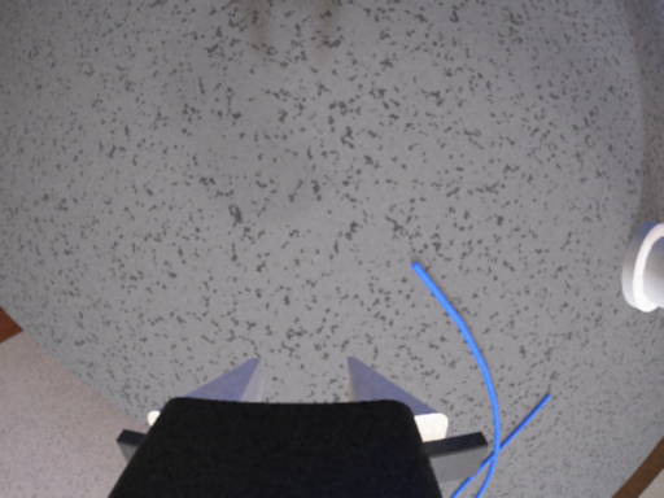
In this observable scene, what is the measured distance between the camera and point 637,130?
0.637 feet

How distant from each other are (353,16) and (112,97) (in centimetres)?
20.2

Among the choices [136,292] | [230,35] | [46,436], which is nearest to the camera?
[230,35]

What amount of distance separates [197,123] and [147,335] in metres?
0.178

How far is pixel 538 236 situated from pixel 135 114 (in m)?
0.331

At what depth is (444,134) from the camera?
0.670 feet

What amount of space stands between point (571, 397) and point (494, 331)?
0.150m

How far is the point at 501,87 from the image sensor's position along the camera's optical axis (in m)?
0.196

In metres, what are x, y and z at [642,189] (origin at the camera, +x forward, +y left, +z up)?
(0.205, -0.304, 0.058)

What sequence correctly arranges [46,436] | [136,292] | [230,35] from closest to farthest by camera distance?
[230,35] → [136,292] → [46,436]

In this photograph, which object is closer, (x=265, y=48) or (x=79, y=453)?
(x=265, y=48)

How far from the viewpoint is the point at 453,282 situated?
8.80 inches

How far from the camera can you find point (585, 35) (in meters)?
0.180

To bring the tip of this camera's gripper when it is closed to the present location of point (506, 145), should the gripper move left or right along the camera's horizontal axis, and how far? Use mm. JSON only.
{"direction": "right", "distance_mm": 139}

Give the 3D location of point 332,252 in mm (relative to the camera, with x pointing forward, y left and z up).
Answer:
(221, 0, -2)

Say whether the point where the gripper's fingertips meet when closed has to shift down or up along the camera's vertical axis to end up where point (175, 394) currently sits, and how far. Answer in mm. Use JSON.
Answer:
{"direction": "down", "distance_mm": 89}

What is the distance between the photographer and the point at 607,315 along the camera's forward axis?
0.228m

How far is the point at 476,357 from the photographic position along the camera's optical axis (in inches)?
9.05

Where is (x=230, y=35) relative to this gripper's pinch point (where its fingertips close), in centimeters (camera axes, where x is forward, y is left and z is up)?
(8.2, 6.5, 20.2)

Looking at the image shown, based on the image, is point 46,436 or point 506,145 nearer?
point 506,145

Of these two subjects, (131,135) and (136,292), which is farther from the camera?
(136,292)

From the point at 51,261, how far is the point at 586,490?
771mm

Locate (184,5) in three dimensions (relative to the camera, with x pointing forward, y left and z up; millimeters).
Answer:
(186, 118, 195)

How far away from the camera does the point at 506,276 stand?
22.2 centimetres

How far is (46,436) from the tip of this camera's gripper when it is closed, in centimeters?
69.1

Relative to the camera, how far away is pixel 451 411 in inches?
9.68

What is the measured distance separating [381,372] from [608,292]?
0.232m
